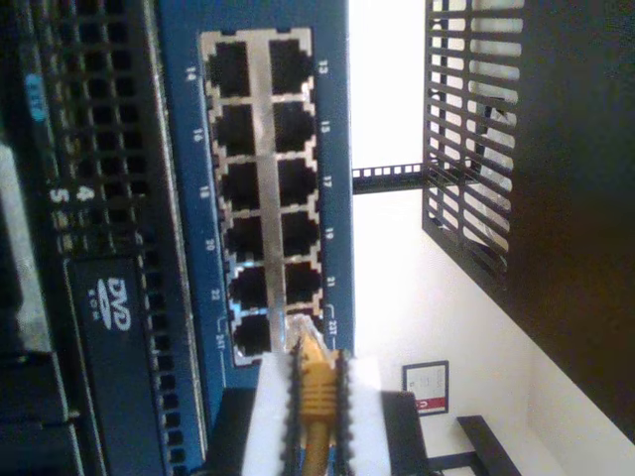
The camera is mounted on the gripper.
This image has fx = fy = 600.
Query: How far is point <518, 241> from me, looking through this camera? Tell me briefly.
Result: Roughly 410 millimetres from the viewpoint.
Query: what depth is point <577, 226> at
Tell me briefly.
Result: 335 millimetres.
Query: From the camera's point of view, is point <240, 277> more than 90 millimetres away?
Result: Yes.
